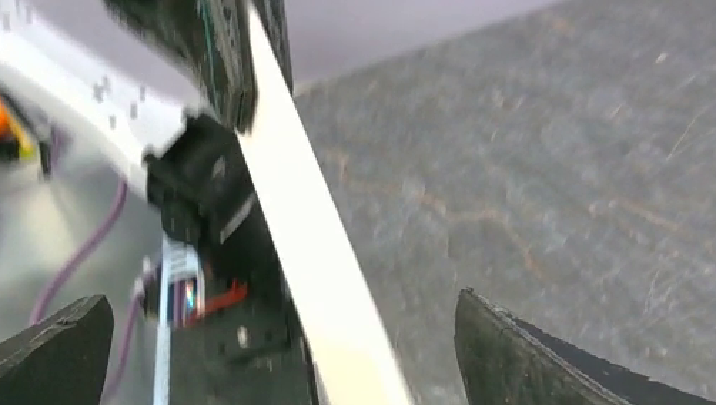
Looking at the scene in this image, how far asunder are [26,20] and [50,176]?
330mm

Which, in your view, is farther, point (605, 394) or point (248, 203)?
point (248, 203)

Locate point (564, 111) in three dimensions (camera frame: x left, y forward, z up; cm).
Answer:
(-18.8, 59.8, 8.3)

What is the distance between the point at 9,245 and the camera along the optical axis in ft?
2.14

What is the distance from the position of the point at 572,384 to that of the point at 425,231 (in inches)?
17.42

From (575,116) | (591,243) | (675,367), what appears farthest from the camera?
(575,116)

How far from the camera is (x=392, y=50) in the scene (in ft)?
2.57

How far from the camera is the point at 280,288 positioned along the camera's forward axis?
0.51 meters

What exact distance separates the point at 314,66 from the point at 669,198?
1.428ft

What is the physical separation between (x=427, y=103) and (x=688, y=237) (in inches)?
10.99

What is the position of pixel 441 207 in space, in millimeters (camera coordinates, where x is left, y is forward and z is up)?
(-71, 549, -5)

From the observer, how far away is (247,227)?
1.589ft

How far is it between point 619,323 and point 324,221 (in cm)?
35.5

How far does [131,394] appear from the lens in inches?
18.81

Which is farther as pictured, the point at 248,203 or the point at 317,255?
the point at 248,203

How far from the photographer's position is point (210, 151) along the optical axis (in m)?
0.44

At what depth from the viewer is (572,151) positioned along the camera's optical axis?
0.56m

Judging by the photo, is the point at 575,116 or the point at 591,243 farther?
the point at 575,116

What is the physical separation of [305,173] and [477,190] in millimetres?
421

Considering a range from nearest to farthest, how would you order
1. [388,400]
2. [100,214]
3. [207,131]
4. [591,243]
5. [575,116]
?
[388,400], [207,131], [591,243], [575,116], [100,214]

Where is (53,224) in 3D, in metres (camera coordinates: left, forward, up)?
(0.344, 0.661, -0.024)

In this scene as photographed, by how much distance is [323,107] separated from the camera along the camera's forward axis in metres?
0.70

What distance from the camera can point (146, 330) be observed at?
523 millimetres
